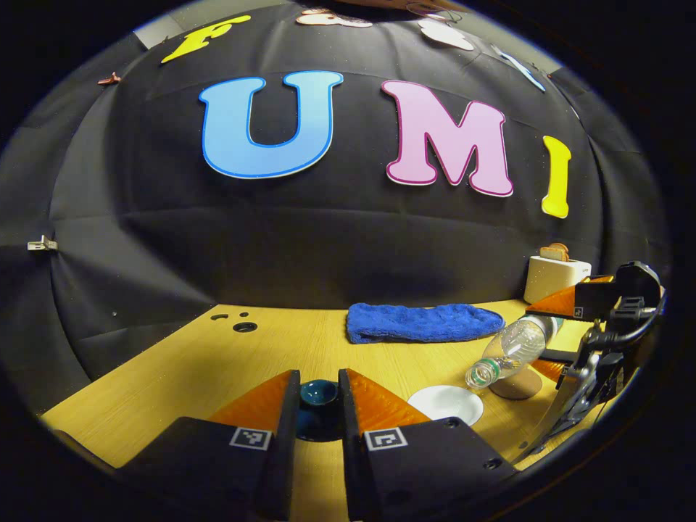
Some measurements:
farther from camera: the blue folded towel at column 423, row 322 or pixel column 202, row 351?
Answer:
It would be the blue folded towel at column 423, row 322.
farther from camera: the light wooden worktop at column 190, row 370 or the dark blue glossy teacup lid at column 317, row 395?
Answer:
It would be the light wooden worktop.
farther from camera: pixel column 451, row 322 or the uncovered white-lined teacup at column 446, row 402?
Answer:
It would be pixel column 451, row 322.
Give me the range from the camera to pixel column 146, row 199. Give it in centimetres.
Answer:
The camera is 37.3 centimetres from pixel column 146, row 199.
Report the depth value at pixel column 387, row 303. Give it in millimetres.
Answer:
Estimated at 540 millimetres.
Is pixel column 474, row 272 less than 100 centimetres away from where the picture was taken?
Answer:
yep
